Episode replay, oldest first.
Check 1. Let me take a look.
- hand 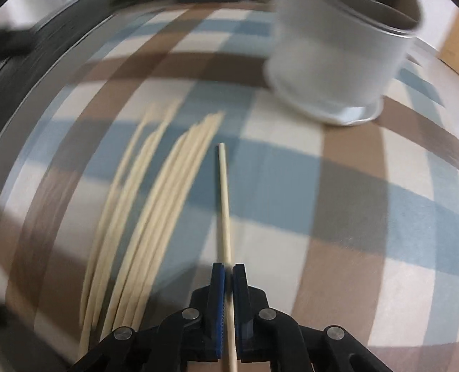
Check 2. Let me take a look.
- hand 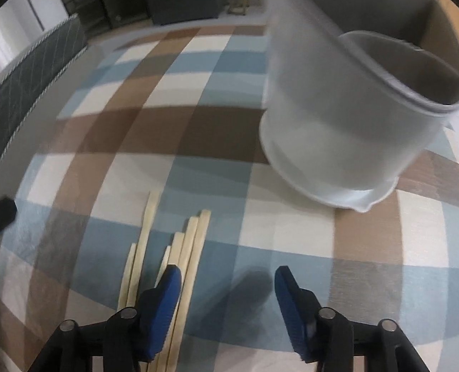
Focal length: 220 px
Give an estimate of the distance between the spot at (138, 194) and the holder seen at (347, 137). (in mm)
148 mm.
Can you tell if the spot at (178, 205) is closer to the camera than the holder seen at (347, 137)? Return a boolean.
False
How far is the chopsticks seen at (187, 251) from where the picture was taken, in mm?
135 mm.
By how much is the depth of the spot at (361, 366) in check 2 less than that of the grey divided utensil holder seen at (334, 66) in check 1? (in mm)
42 mm.
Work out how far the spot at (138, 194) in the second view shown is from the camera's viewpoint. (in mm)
163 mm.
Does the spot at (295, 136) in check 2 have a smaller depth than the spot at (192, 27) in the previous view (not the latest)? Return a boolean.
True
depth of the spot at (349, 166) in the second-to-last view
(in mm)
142 mm.
